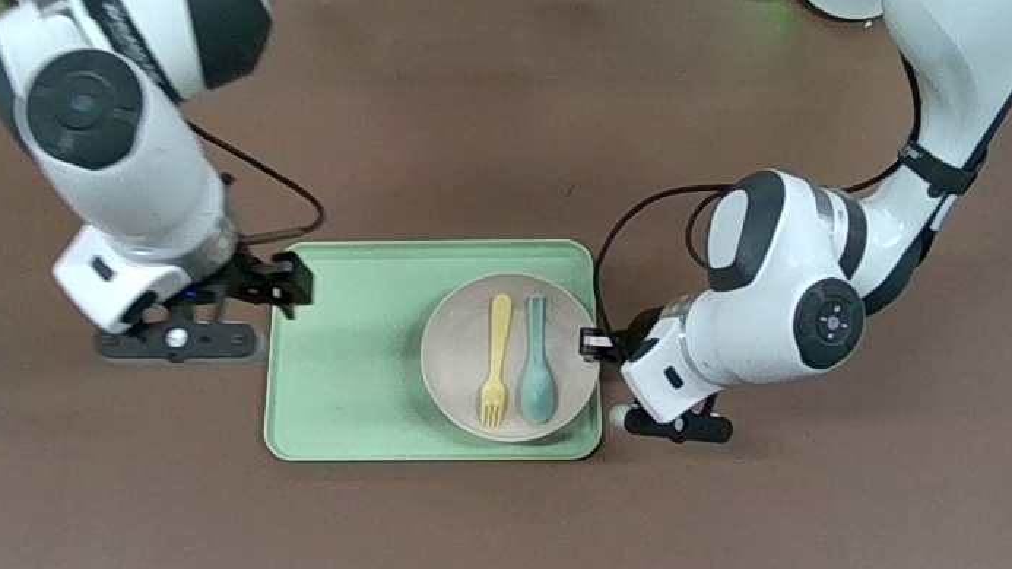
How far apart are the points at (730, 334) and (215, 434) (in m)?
0.605
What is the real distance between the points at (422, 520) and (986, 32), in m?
0.707
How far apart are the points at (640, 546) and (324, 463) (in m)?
0.359
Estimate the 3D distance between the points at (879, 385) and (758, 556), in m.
0.249
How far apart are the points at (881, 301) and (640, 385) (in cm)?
21.5
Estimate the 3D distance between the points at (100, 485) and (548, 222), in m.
0.609
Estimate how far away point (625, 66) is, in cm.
127.0
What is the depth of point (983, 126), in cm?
73.9
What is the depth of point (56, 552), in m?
1.059
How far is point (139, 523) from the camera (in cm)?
107.2
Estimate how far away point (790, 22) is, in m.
1.289
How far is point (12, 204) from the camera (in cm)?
121.5
